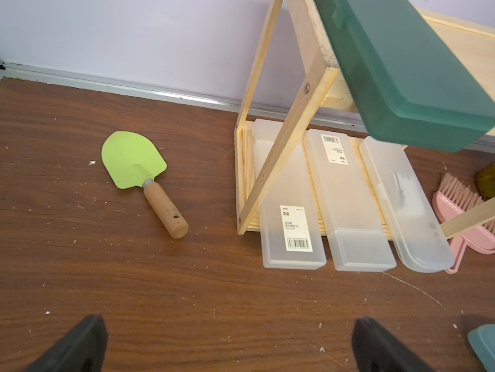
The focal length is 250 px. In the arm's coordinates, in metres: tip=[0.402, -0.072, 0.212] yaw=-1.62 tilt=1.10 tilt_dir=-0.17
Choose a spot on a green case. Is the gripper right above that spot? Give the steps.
Green case: at (424, 105)
Going straight down, the gripper lands at: (187, 348)
Gap right in the picture ≈ 0.091 m
Gap up in the picture ≈ 0.087 m
Picture right, in the arm's axes = (cos(yaw), sin(yaw)) = (cos(-1.62), sin(-1.62)) = (-0.049, -0.999)
Picture up, in the arm's axes = (-sin(yaw), cos(yaw)) = (0.999, -0.049)
Move = gap right · picture right + gap up · picture up = 0.091 · (-0.049, -0.999) + 0.087 · (0.999, -0.049) = (0.082, -0.095) m
Target = tip + move = (0.402, -0.072) + (0.082, -0.095) = (0.484, -0.167) m
Distance to move = √(0.082² + (-0.095)²) = 0.125 m
Lined up (within 0.02 m)? 0.125 ≥ 0.02, so no
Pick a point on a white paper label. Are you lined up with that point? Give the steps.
White paper label: at (297, 239)
Going straight down, the gripper lands at: (187, 348)
Gap right in the picture ≈ 0.113 m
Gap up in the picture ≈ 0.099 m
Picture right, in the arm's axes = (cos(yaw), sin(yaw)) = (cos(-1.62), sin(-1.62)) = (-0.049, -0.999)
Picture up, in the arm's axes = (-sin(yaw), cos(yaw)) = (0.999, -0.049)
Move = gap right · picture right + gap up · picture up = 0.113 · (-0.049, -0.999) + 0.099 · (0.999, -0.049) = (0.093, -0.118) m
Target = tip + move = (0.402, -0.072) + (0.093, -0.118) = (0.495, -0.190) m
Distance to move = √(0.093² + (-0.118)²) = 0.150 m
Lined up (within 0.02 m)? 0.150 ≥ 0.02, so no
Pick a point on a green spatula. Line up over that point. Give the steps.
Green spatula: at (132, 158)
Going straight down, the gripper lands at: (187, 348)
Gap right in the picture ≈ -0.101 m
Gap up in the picture ≈ 0.211 m
Picture right, in the arm's axes = (cos(yaw), sin(yaw)) = (cos(-1.62), sin(-1.62)) = (-0.049, -0.999)
Picture up, in the arm's axes = (-sin(yaw), cos(yaw)) = (0.999, -0.049)
Move = gap right · picture right + gap up · picture up = -0.101 · (-0.049, -0.999) + 0.211 · (0.999, -0.049) = (0.216, 0.091) m
Target = tip + move = (0.402, -0.072) + (0.216, 0.091) = (0.618, 0.019) m
Distance to move = √(0.216² + 0.091²) = 0.234 m
Lined up to begin with (within 0.02 m)? 0.234 ≥ 0.02, so no
